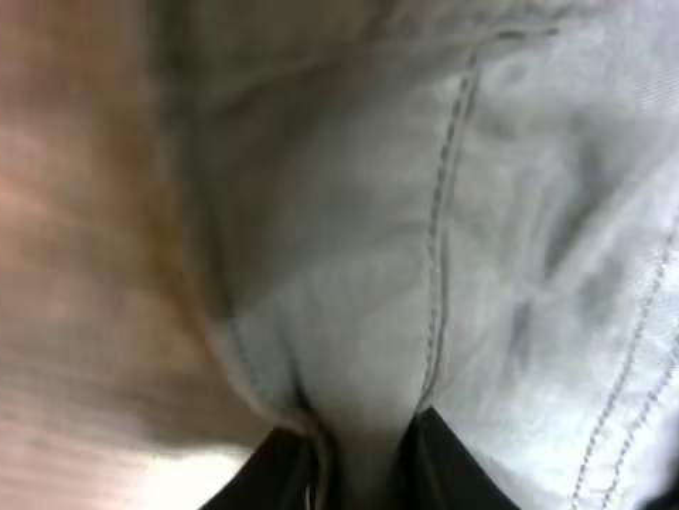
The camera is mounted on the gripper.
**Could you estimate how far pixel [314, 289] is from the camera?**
About 91 mm.

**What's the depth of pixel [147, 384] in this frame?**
Pixel [147, 384] sits about 87 mm away.

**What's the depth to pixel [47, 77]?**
About 71 mm from the camera.

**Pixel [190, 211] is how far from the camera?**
The camera is 82 mm from pixel [190, 211].

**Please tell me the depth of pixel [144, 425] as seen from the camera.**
I'd say 89 mm.

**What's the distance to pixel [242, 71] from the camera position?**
Roughly 78 mm.

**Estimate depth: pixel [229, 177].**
It's about 83 mm away.

